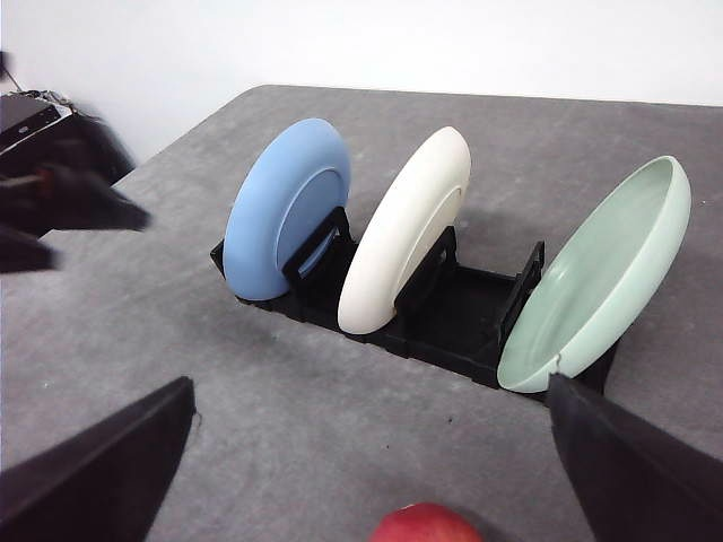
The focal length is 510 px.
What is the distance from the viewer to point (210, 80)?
117.1 centimetres

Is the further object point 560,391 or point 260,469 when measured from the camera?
point 260,469

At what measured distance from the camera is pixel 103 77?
142.0 cm

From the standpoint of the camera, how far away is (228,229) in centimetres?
44.1

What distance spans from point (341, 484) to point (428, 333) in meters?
0.16

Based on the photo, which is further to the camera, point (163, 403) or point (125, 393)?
point (125, 393)

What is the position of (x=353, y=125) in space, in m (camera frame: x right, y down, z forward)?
(-0.030, -0.238, 0.845)

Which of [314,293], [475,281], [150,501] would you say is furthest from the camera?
[314,293]

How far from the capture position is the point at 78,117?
1592 millimetres

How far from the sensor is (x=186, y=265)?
683mm

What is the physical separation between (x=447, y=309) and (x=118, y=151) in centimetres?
158.3

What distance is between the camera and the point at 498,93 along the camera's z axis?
2.601 ft

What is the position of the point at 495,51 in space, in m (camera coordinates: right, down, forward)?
(0.181, -0.319, 0.750)

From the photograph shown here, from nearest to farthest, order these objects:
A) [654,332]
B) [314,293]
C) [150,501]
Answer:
[150,501] < [654,332] < [314,293]

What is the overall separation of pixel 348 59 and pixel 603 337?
76.3 centimetres

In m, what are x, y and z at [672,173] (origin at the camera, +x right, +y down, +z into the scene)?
(0.190, -0.061, 0.324)

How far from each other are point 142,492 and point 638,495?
0.292ft

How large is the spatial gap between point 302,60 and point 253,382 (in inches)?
27.17

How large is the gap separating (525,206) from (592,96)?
243 millimetres

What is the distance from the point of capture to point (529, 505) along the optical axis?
0.36 metres

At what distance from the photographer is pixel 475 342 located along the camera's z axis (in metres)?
0.47

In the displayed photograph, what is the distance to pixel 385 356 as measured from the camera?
491mm
